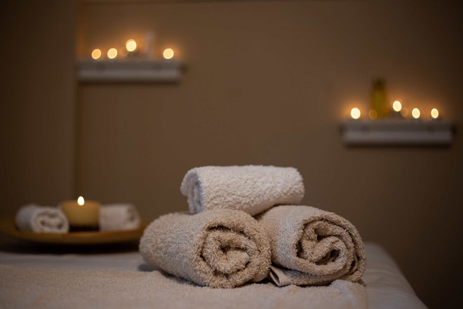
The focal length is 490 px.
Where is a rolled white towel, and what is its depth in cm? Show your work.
Pixel: (241, 187)
Opposite edges: (180, 189), (303, 185)
Size in the image = sqrt((303 - 180)^2 + (189 - 185)^2) = 123 px
Real size ≈ 23.3 cm
Distance from the camera = focal length * real size / size in the image = 490 * 23.3 / 123 = 92.8 cm
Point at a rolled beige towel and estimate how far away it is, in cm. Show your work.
Pixel: (208, 248)
Opposite edges: (140, 240), (269, 254)
Size in the image = sqrt((269 - 140)^2 + (254 - 240)^2) = 130 px
Real size ≈ 21.6 cm
Distance from the camera = focal length * real size / size in the image = 490 * 21.6 / 130 = 81.4 cm
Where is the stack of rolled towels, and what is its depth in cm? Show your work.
Pixel: (251, 237)
Opposite edges: (153, 222), (362, 243)
Size in the image = sqrt((362 - 153)^2 + (243 - 222)^2) = 210 px
Real size ≈ 35.4 cm
Distance from the camera = focal length * real size / size in the image = 490 * 35.4 / 210 = 82.6 cm
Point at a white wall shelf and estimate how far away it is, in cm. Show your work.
Pixel: (397, 133)
Opposite edges: (341, 131), (452, 133)
Size in the image = sqrt((452 - 341)^2 + (133 - 131)^2) = 111 px
Real size ≈ 42.9 cm
Distance from the camera = focal length * real size / size in the image = 490 * 42.9 / 111 = 189.4 cm
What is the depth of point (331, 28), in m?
2.00
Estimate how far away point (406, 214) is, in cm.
190.8
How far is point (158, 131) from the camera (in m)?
2.06
